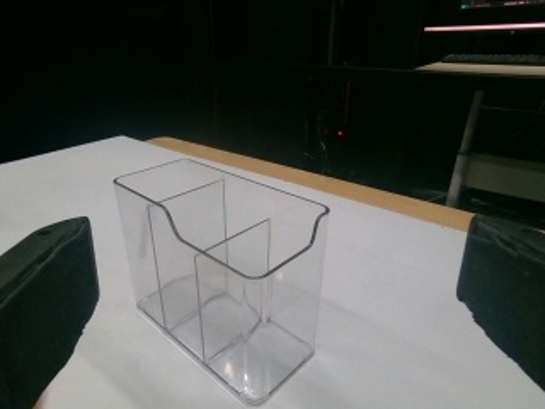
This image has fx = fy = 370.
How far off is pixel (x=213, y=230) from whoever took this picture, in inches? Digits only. 9.9
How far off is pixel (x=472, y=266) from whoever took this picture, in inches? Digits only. 3.3
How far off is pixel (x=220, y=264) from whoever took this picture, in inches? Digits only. 6.8
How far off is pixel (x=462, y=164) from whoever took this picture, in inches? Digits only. 61.0
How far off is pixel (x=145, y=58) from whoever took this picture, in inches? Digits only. 55.0
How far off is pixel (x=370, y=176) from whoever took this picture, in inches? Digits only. 77.4
